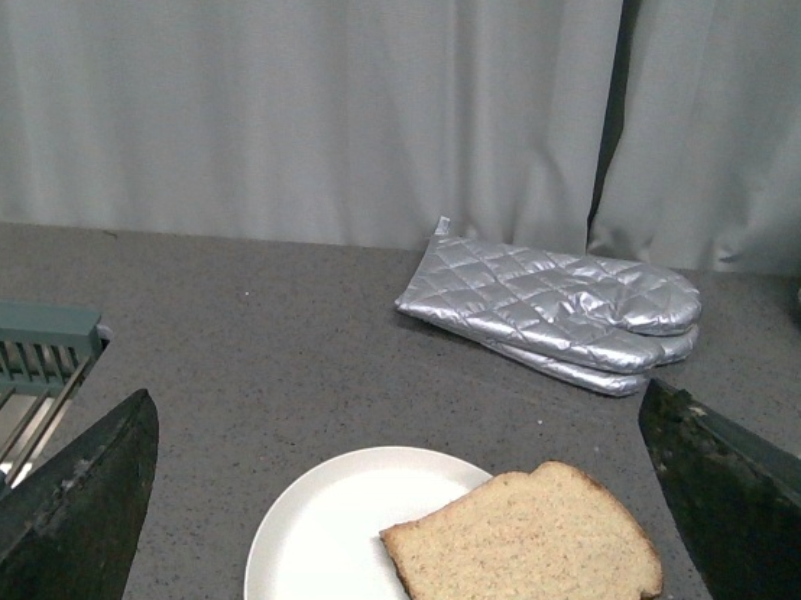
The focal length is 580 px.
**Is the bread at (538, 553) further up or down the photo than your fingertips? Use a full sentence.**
The bread at (538, 553) is further down in the photo.

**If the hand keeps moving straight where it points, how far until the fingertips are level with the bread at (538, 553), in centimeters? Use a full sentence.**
In the pointing direction, the distance still to close between the jaws and the bread at (538, 553) is 13.1 centimeters.

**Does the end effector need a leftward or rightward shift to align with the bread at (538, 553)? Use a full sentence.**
In this image, the bread at (538, 553) sits on the gripper's right.

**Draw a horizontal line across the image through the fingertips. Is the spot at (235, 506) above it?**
No.

